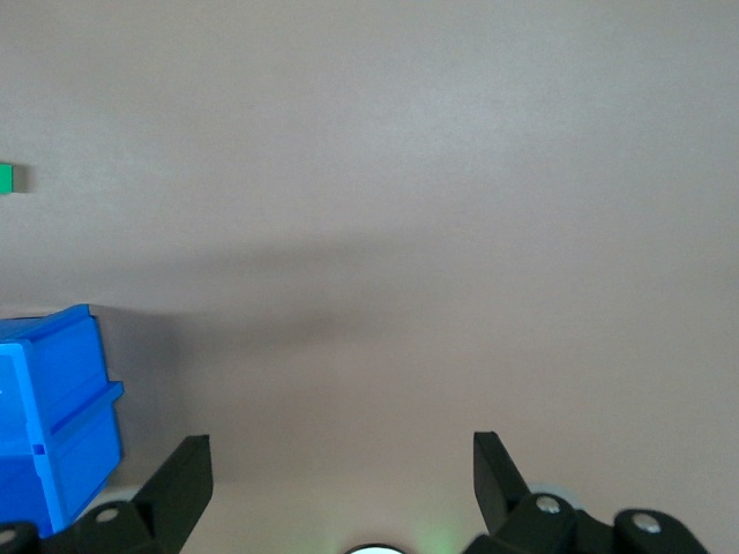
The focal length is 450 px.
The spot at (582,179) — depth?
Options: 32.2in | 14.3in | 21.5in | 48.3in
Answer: 21.5in
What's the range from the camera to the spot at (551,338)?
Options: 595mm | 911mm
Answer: 595mm
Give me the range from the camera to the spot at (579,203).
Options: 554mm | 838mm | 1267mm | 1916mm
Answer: 554mm
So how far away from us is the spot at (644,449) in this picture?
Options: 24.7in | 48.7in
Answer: 24.7in
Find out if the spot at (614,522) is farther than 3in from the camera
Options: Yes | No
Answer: Yes
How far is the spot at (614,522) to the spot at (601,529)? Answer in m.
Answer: 0.005m.
